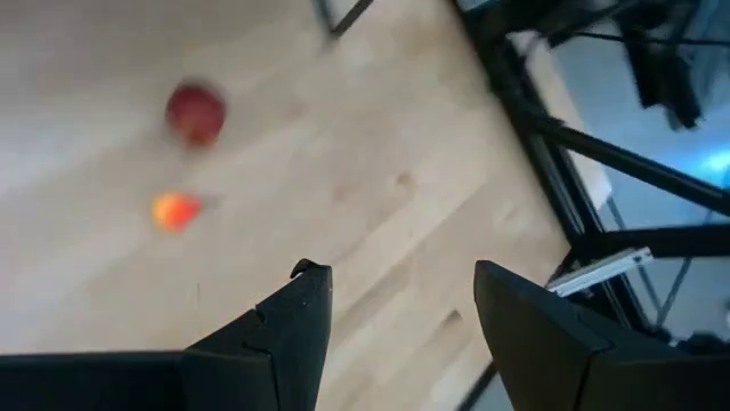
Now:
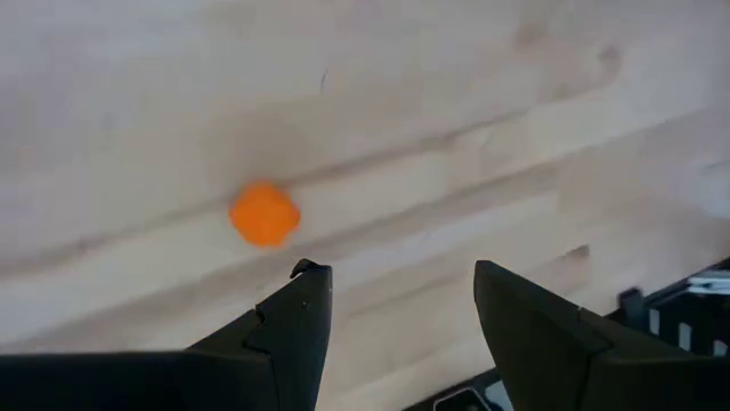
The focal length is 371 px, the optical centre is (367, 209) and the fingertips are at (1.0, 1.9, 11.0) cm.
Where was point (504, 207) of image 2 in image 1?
[379, 312]
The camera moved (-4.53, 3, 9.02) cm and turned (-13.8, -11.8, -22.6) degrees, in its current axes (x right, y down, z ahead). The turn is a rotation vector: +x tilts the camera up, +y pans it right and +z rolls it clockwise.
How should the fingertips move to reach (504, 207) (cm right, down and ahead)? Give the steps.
In image 1: (379, 312)
Lens distortion: small
Corrected for the turn = (379, 312) rotated by (13.8, 11.8, 22.6) degrees = (431, 235)
Shift in x = 431 - 504 = -73 px
Pixels from centre = 431 - 367 = 64 px
Depth = (focal length * move right - pixels from centre * move ahead) / shift = (371 * (-4.53) - 64 * 9.02) / (-73) = (-1680.63 - 577.28) / (-73) = -2257.91 / (-73) = 30.9 cm
Right of the camera = (x - centre x) * depth / focal length = (504 - 367) * 30.9 / 371 = 11.4 cm
Down from the camera = (y - centre y) * depth / focal length = (207 - 209) * 30.9 / 371 = -0.2 cm
Offset = (right, down, depth) - fingertips = (11.4, -0.2, 30.9) - (1.0, 1.9, 11.0) = (10.4, -2.1, 19.9) cm
Between the fingers? no
